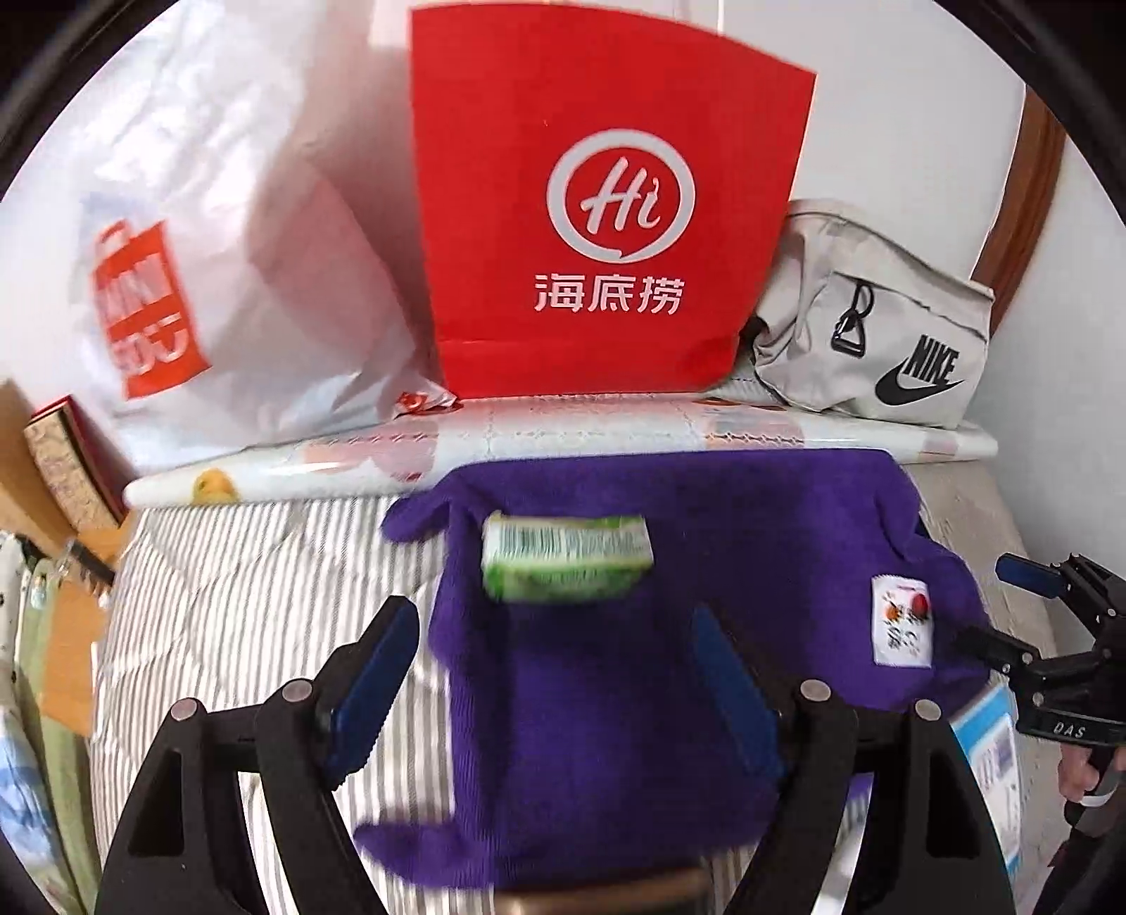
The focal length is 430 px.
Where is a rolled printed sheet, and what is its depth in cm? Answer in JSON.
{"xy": [564, 444], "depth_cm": 24.6}
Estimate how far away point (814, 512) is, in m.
0.268
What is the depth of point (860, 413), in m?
0.302
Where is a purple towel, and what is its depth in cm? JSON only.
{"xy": [634, 620], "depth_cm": 22.1}
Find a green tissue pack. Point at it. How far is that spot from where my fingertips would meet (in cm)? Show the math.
Where the fingertips would meet: at (555, 601), depth ≈ 13.1 cm
Green tissue pack: at (567, 558), depth ≈ 18.3 cm
Ahead = object depth − fingertip depth = 18.3 − 13.1 = 5.2 cm
Right of the fingertips ≈ 0.5 cm
Down from the fingertips ≈ -0.5 cm
Distance = √(ahead² + right² + down²) = √(5.2² + 0.5² + (-0.5)²) = 5.2 cm
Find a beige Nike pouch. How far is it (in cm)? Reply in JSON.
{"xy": [880, 331], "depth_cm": 26.3}
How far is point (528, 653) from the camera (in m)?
0.206
